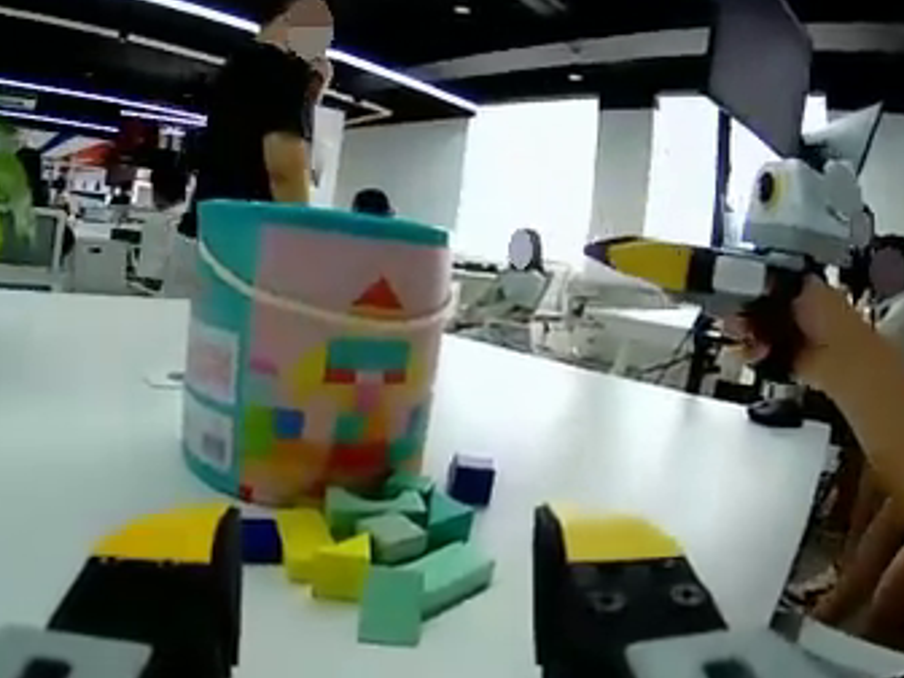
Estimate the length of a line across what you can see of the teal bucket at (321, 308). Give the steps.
Physical size ≈ 17.0 cm
Opposite edges: (190, 346), (434, 369)
Size in pixels = √((434 − 190)² + (369 − 346)²) = 245 px
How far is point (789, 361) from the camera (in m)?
0.307
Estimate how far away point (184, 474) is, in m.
0.382
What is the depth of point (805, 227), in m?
0.281
